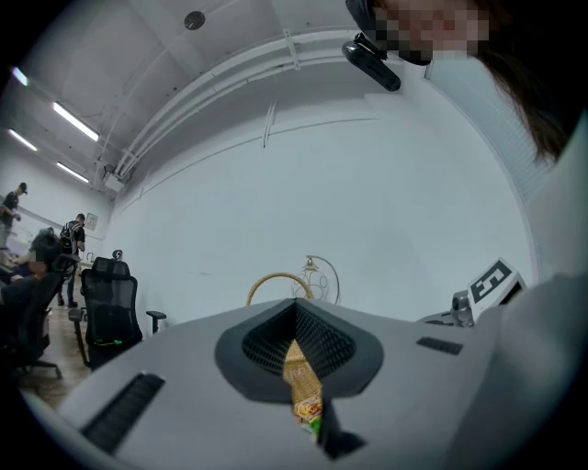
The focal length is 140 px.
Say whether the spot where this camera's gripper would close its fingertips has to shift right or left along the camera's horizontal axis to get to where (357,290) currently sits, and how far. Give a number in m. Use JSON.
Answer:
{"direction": "right", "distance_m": 0.267}

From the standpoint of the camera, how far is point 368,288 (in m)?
0.523

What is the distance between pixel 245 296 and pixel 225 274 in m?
0.181

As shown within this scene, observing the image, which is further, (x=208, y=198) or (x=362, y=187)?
(x=208, y=198)

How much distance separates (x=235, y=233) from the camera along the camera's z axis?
30.93 inches

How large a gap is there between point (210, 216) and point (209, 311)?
0.628m

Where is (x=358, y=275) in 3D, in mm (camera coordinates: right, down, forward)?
(282, 185, 551)

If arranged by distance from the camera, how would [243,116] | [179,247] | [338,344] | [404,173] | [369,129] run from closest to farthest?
1. [338,344]
2. [404,173]
3. [369,129]
4. [179,247]
5. [243,116]

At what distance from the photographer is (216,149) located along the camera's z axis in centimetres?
114.4

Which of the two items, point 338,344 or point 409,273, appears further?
point 409,273

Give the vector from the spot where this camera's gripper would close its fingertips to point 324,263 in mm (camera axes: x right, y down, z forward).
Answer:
(134, 85, 496)

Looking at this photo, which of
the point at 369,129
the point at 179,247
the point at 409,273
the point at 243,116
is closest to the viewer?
the point at 409,273

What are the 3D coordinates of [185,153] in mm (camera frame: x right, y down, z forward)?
(-1430, -1055, 1416)

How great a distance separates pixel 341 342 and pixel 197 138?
92.24 inches

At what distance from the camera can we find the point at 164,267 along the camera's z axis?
915 mm

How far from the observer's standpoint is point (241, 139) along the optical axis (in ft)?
3.485

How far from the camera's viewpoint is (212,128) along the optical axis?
4.547 ft

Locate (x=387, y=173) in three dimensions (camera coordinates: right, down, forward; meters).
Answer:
(0.512, -0.323, 0.638)

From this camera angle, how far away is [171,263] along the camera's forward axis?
2.945 feet

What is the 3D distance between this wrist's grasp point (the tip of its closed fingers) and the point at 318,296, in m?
0.333

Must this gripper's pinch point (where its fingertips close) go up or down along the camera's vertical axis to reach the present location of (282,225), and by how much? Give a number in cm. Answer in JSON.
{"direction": "up", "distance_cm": 9.4}

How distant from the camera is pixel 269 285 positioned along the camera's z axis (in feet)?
2.112

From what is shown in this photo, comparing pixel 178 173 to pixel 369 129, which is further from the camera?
pixel 178 173

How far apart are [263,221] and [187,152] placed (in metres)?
1.666

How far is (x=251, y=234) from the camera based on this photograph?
0.753 metres

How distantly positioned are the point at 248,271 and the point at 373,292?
1.980ft

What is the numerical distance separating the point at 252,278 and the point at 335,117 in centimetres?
126.4
